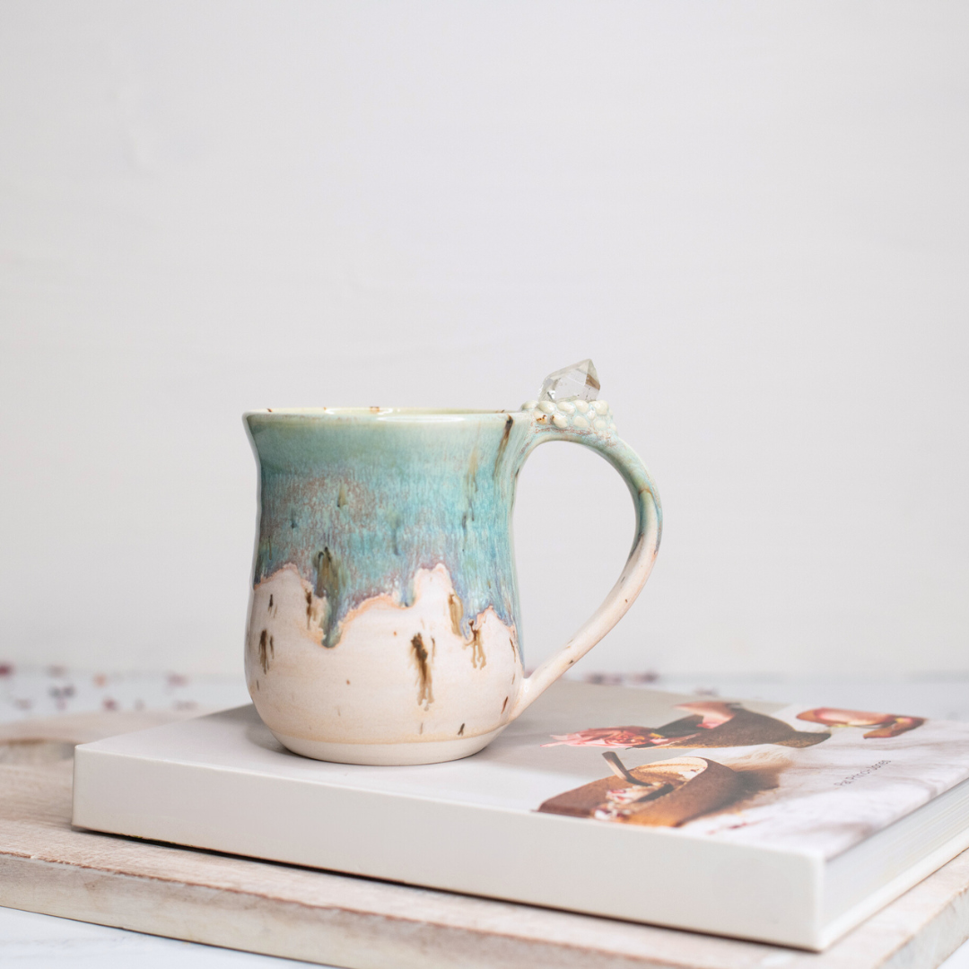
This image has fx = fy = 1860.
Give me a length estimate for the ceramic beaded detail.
1.1 inches.
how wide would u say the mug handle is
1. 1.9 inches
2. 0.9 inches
1
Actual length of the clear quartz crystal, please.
0.7 inches.
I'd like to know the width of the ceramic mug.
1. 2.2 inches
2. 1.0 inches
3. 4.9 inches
3
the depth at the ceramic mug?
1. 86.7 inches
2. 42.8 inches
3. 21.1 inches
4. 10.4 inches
3
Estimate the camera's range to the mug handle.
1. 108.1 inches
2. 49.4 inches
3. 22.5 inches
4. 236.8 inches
3
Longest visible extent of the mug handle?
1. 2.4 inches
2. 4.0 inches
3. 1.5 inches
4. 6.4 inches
2
